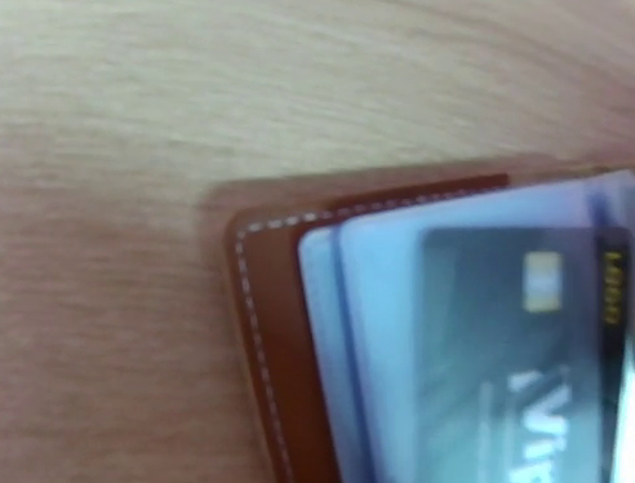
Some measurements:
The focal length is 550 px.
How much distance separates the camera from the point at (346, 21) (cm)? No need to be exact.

About 10 cm from the camera.

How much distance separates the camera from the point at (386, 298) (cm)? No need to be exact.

About 9 cm from the camera.

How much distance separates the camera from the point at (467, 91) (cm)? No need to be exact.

About 10 cm from the camera.

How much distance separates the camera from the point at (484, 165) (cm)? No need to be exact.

About 11 cm from the camera.

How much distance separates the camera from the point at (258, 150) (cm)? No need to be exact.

About 9 cm from the camera.

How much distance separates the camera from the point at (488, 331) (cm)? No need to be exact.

About 9 cm from the camera.

